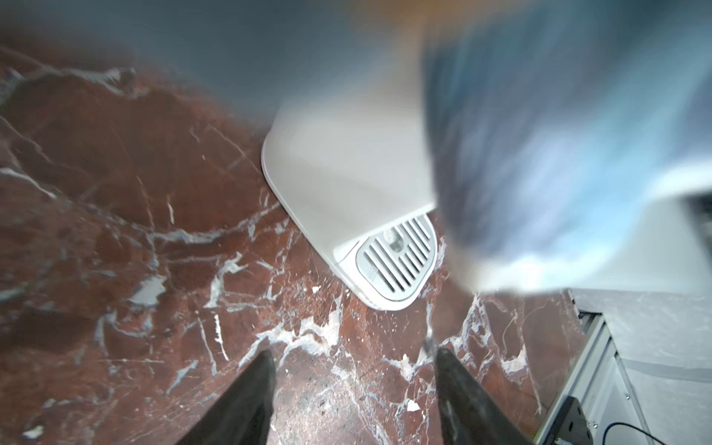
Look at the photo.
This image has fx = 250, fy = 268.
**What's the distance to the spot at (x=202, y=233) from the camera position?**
Maybe 19.1 cm.

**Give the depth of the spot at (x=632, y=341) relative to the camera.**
I'd say 48.0 cm.

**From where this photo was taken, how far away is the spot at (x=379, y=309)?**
Estimated at 25.4 cm.

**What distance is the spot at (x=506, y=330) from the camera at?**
It's roughly 34.9 cm from the lens.

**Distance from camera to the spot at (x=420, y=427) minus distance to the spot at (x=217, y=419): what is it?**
Around 18.7 cm, I think.

